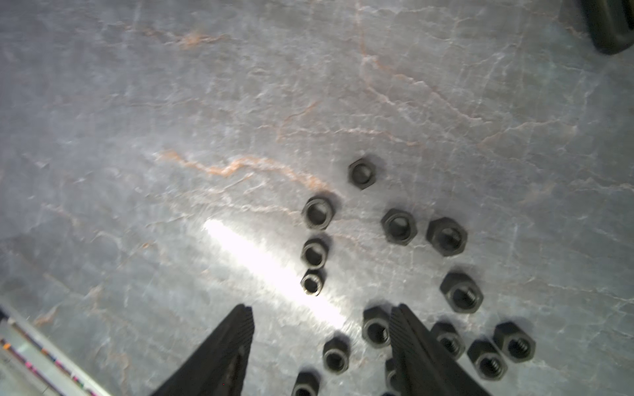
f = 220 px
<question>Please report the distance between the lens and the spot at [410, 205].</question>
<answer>17.4 centimeters</answer>
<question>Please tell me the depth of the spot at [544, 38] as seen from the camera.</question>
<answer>15.3 centimeters</answer>
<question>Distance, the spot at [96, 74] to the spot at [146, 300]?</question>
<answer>21.1 centimeters</answer>
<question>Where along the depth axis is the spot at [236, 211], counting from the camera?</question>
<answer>19.8 centimeters</answer>
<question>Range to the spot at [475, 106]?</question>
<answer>16.2 centimeters</answer>
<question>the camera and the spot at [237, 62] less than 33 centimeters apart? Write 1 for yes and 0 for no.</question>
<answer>1</answer>
